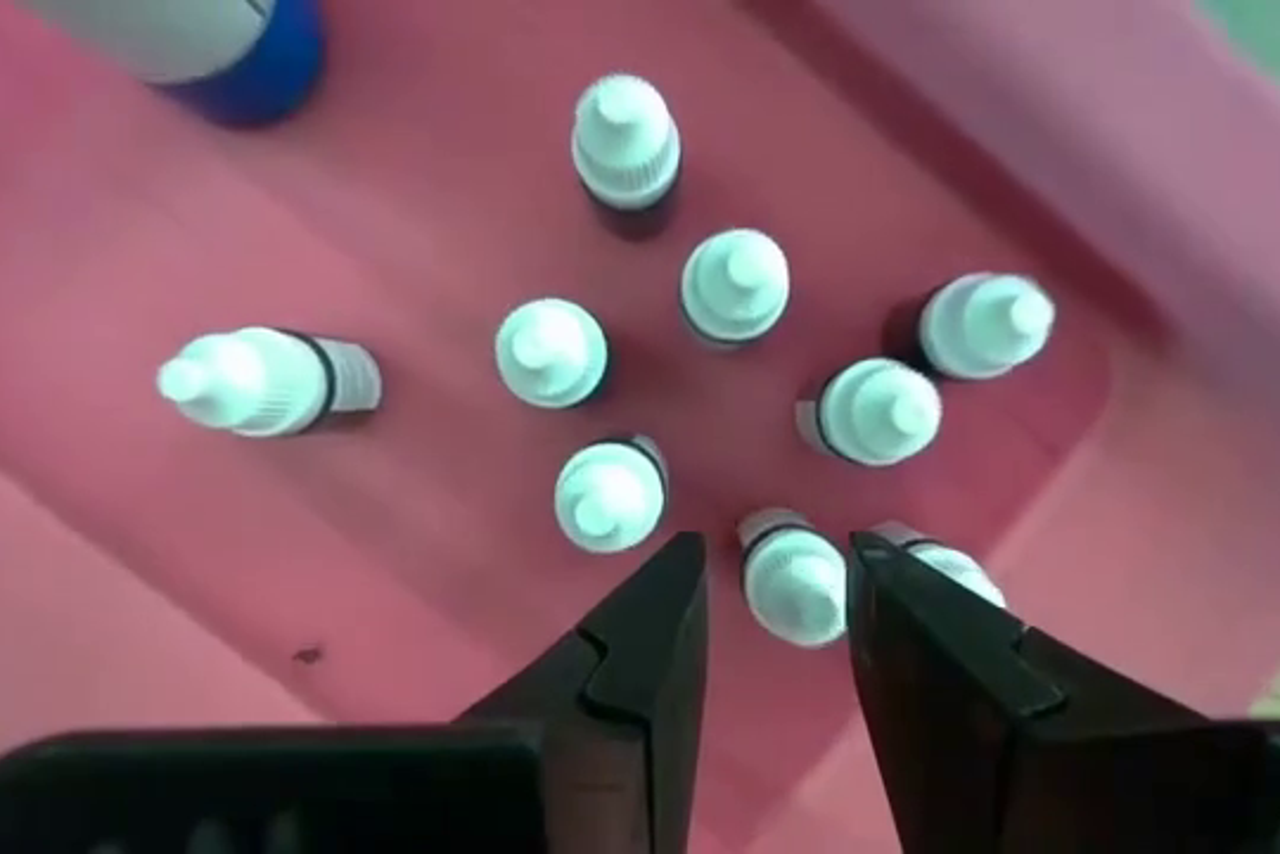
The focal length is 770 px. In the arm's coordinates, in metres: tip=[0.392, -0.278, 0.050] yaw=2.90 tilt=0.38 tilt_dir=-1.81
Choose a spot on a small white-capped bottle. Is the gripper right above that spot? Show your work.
Small white-capped bottle: pixel (257, 380)
Where the gripper would land: (778, 549)
Gap right in the image: about -0.077 m
Gap up in the image: about 0.025 m
Image right, in the arm's axes = (cos(yaw), sin(yaw)) = (cos(2.90), sin(2.90)) = (-0.971, 0.239)
Image up, in the arm's axes = (-sin(yaw), cos(yaw)) = (-0.239, -0.971)
Move = gap right * image right + gap up * image up = -0.077 * (-0.971, 0.239) + 0.025 * (-0.239, -0.971) = (0.069, -0.043) m
Goal = tip + move = (0.392, -0.278) + (0.069, -0.043) = (0.461, -0.321) m
Distance to move = sqrt(0.069^2 + (-0.043)^2) = 0.081 m
Lined up (within 0.02 m)? 0.081 >= 0.02, so no
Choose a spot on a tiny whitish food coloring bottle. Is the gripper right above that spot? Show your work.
Tiny whitish food coloring bottle: pixel (610, 487)
Where the gripper would land: (778, 549)
Gap right in the image: about -0.025 m
Gap up in the image: about 0.009 m
Image right, in the arm's axes = (cos(yaw), sin(yaw)) = (cos(2.90), sin(2.90)) = (-0.971, 0.239)
Image up, in the arm's axes = (-sin(yaw), cos(yaw)) = (-0.239, -0.971)
Move = gap right * image right + gap up * image up = -0.025 * (-0.971, 0.239) + 0.009 * (-0.239, -0.971) = (0.022, -0.015) m
Goal = tip + move = (0.392, -0.278) + (0.022, -0.015) = (0.414, -0.293) m
Distance to move = sqrt(0.022^2 + (-0.015)^2) = 0.027 m
Lined up (within 0.02 m)? 0.027 >= 0.02, so no
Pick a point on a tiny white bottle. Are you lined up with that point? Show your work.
Tiny white bottle: pixel (736, 281)
Where the gripper would land: (778, 549)
Gap right in the image: about -0.007 m
Gap up in the image: about 0.040 m
Image right, in the arm's axes = (cos(yaw), sin(yaw)) = (cos(2.90), sin(2.90)) = (-0.971, 0.239)
Image up, in the arm's axes = (-sin(yaw), cos(yaw)) = (-0.239, -0.971)
Move = gap right * image right + gap up * image up = -0.007 * (-0.971, 0.239) + 0.040 * (-0.239, -0.971) = (-0.003, -0.041) m
Goal = tip + move = (0.392, -0.278) + (-0.003, -0.041) = (0.389, -0.319) m
Distance to move = sqrt((-0.003)^2 + (-0.041)^2) = 0.041 m
Lined up (within 0.02 m)? 0.041 >= 0.02, so no
